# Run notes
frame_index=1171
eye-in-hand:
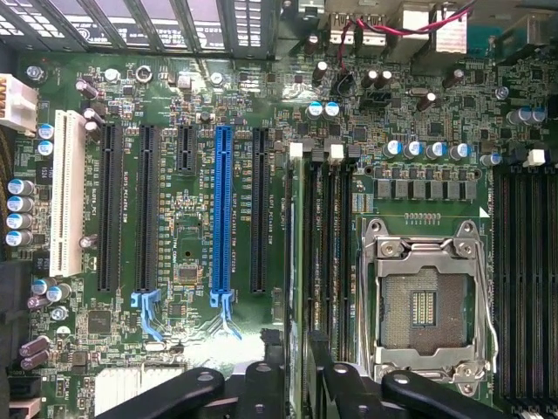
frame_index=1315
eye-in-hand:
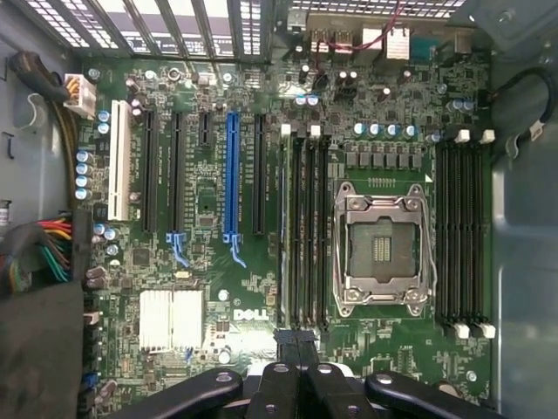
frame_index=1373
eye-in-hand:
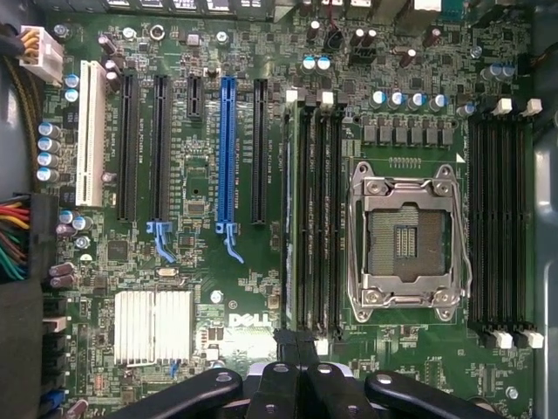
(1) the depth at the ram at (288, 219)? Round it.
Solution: Roughly 20 centimetres.
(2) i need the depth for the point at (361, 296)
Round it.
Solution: Roughly 22 centimetres.
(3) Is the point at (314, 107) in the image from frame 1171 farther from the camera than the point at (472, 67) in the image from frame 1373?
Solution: No.
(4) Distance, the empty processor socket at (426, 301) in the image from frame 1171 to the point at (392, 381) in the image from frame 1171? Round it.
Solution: Roughly 12 centimetres.
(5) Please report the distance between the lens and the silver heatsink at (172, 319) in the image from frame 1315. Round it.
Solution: Roughly 25 centimetres.
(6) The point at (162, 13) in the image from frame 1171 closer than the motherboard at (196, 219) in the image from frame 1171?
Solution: Yes.
